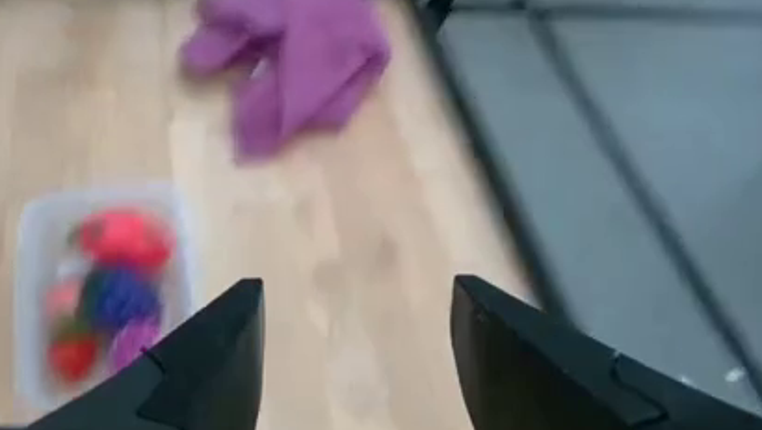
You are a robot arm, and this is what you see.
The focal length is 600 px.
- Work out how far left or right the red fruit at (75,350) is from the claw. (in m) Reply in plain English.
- For the fingers to line up with the red fruit at (75,350), the hand should shift 0.164 m to the left.
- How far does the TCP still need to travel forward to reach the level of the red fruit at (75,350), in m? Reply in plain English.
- Counting only the direction the gripper points, the red fruit at (75,350) is ahead of the jaw tips by 0.253 m.
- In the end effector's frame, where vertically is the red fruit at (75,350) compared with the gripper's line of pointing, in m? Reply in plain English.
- Viewed through the wrist-mounted camera, the red fruit at (75,350) is displaced vertically from the gripper's boresight by 0.187 m down.
